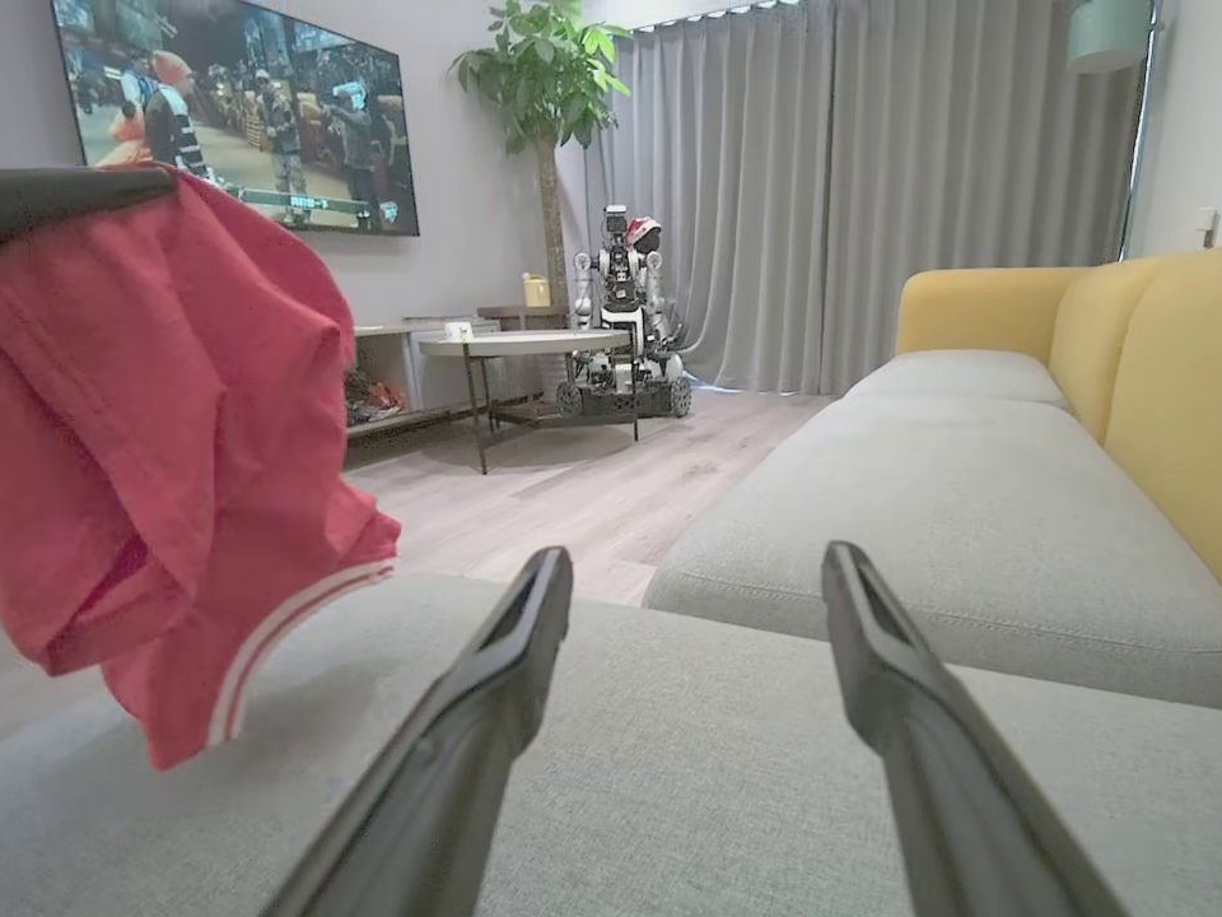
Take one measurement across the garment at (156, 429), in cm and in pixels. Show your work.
Physical size: about 22.9 cm
Endpoints: (72, 220), (253, 669)
Size in pixels = sqrt((253 - 72)^2 + (669 - 220)^2) = 484 px
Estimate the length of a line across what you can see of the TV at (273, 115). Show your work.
Physical size: about 105.1 cm
Endpoints: (62, 51), (409, 157)
Size in pixels = sqrt((409 - 62)^2 + (157 - 51)^2) = 363 px
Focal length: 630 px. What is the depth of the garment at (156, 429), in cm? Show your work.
Distance = focal length * physical size / size in pixels = 630 * 22.9 / 484 = 29.8 cm
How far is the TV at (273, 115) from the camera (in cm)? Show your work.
Distance = focal length * physical size / size in pixels = 630 * 105.1 / 363 = 182.4 cm
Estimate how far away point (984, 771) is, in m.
0.067
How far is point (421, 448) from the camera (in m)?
2.512
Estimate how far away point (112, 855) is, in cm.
26.7
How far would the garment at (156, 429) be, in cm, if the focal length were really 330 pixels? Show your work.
Distance = focal length * physical size / size in pixels = 330 * 22.9 / 484 = 15.6 cm
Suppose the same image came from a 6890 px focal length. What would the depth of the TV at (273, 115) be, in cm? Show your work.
Distance = focal length * physical size / size in pixels = 6890 * 105.1 / 363 = 1994.9 cm
